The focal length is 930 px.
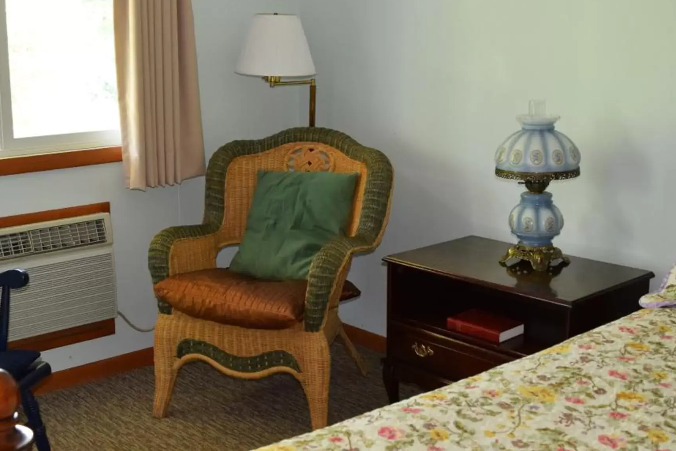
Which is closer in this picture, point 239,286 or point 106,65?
point 239,286

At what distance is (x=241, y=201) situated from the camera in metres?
3.61

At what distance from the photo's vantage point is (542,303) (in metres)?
2.75

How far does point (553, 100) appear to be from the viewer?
331 cm

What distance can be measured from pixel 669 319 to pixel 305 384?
119 cm

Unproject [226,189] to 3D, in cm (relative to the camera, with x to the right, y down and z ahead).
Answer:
(-43, -14, 359)

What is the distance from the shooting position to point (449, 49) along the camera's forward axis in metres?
3.59

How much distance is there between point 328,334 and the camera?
125 inches

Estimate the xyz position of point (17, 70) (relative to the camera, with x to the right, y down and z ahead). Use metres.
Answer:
(-1.19, -0.57, 3.40)

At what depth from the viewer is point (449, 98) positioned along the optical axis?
11.9ft

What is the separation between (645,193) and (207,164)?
5.57ft

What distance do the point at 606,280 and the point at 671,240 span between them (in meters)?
0.30

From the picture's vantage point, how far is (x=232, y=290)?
3052 mm

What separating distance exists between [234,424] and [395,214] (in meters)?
1.17

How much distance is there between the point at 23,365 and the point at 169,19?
153 centimetres

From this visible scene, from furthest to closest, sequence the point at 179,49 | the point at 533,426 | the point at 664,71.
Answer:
the point at 179,49 → the point at 664,71 → the point at 533,426

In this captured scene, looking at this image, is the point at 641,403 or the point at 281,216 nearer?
the point at 641,403

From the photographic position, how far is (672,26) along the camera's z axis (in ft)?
9.70

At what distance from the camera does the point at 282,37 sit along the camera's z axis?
3562 mm

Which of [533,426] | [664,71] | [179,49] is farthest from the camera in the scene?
[179,49]

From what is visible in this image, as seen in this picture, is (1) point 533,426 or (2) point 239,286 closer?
(1) point 533,426

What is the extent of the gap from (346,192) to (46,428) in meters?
1.36

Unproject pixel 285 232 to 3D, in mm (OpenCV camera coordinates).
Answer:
(-191, 24, 3362)
